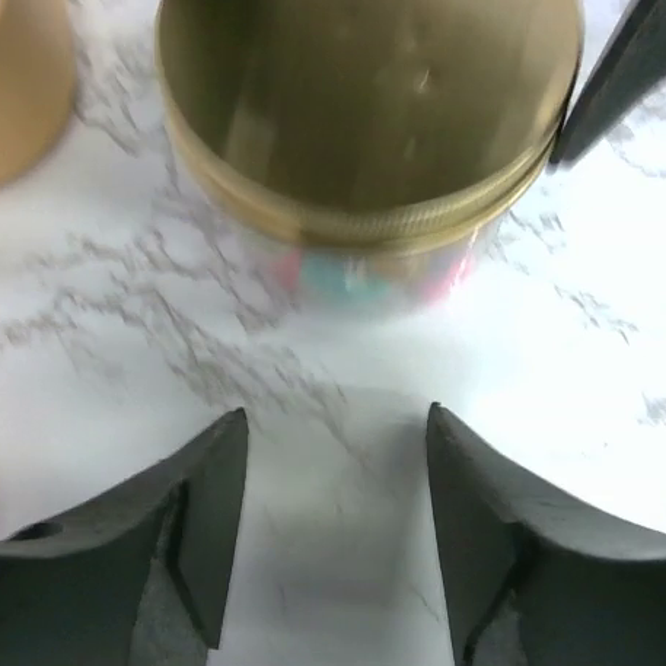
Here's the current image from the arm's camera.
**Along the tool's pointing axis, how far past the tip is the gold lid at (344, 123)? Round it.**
approximately 2 cm

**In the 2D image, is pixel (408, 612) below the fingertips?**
yes

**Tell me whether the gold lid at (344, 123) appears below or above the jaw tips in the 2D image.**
above

